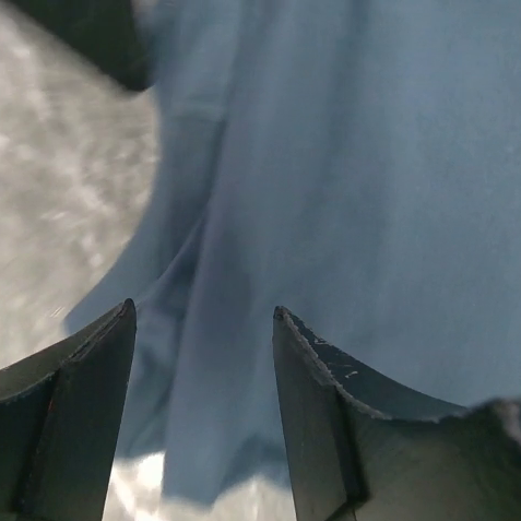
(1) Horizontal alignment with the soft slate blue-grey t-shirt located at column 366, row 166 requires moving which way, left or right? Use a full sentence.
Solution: Horizontally, the soft slate blue-grey t-shirt located at column 366, row 166 is offset from the gripper to the right.
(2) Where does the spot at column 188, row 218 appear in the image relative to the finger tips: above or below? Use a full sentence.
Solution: The spot at column 188, row 218 appears above the finger tips in the image.
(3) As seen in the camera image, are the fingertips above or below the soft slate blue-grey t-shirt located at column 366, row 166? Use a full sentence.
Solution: The fingertips appear below the soft slate blue-grey t-shirt located at column 366, row 166 in the camera image.
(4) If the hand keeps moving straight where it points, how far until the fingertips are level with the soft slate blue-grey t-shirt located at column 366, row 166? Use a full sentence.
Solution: The approach-axis offset between the TCP and the soft slate blue-grey t-shirt located at column 366, row 166 is 8.9cm.
